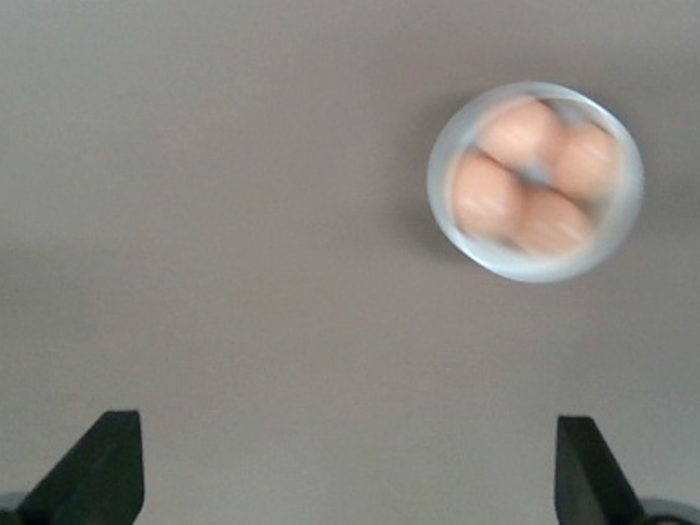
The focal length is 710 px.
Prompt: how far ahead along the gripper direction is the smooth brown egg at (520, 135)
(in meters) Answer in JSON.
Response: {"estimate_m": 0.251}

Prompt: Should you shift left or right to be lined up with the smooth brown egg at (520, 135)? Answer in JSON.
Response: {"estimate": "right"}

